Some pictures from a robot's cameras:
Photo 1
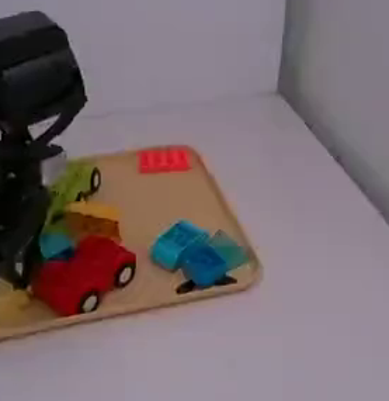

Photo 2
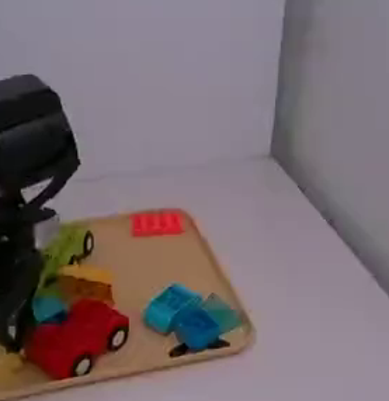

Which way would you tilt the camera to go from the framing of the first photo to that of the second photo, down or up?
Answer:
Up
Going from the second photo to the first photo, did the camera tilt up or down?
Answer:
Down
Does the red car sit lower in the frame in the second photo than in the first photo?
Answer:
Yes
